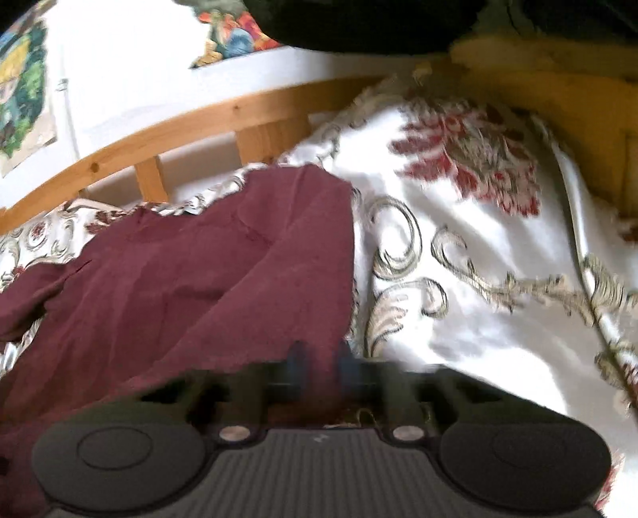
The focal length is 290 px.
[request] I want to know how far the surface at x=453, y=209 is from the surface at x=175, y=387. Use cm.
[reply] Around 20.5cm.
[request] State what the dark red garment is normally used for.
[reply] It is normally worn as clothing on the upper body.
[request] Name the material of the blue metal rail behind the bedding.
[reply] It's not blue metal; it looks like light brown wood.
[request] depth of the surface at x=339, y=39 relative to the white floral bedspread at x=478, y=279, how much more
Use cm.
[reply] Around 4.0cm.
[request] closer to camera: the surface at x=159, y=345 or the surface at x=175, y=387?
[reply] The surface at x=175, y=387.
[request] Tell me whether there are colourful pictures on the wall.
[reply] Yes, there are.
